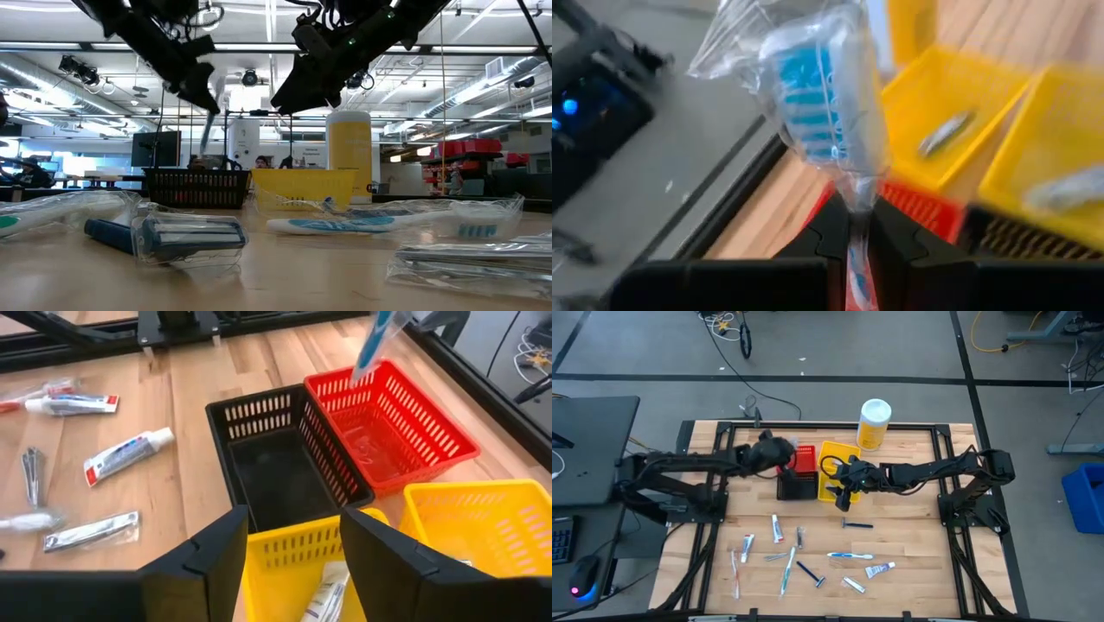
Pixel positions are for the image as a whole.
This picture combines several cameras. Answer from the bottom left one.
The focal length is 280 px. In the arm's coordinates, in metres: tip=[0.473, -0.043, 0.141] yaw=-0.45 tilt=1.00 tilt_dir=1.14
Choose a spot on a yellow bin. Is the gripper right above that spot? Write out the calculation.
Yellow bin: at (301, 569)
Spot straight below the gripper: (291, 599)
Gap right in the picture ≈ 0.008 m
Gap up in the picture ≈ 0.024 m
Picture right, in the arm's axes = (cos(yaw), sin(yaw)) = (cos(-0.45), sin(-0.45)) = (0.900, -0.435)
Picture up, in the arm's axes = (-sin(yaw), cos(yaw)) = (0.435, 0.900)
Move = gap right × picture right + gap up × picture up = 0.008 × (0.900, -0.435) + 0.024 × (0.435, 0.900) = (0.018, 0.018) m
Target = tip + move = (0.473, -0.043) + (0.018, 0.018) = (0.491, -0.025) m
Length of the move = √(0.018² + 0.018²) = 0.025 m
Lined up (within 0.02 m)? 0.025 ≥ 0.02, so no
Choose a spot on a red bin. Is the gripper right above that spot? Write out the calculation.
Red bin: at (392, 424)
Spot straight below the gripper: (291, 599)
Gap right in the picture ≈ 0.127 m
Gap up in the picture ≈ 0.192 m
Picture right, in the arm's axes = (cos(yaw), sin(yaw)) = (cos(-0.45), sin(-0.45)) = (0.900, -0.435)
Picture up, in the arm's axes = (-sin(yaw), cos(yaw)) = (0.435, 0.900)
Move = gap right × picture right + gap up × picture up = 0.127 × (0.900, -0.435) + 0.192 × (0.435, 0.900) = (0.198, 0.118) m
Target = tip + move = (0.473, -0.043) + (0.198, 0.118) = (0.671, 0.075) m
Length of the move = √(0.198² + 0.118²) = 0.230 m
Lined up (within 0.02 m)? 0.230 ≥ 0.02, so no
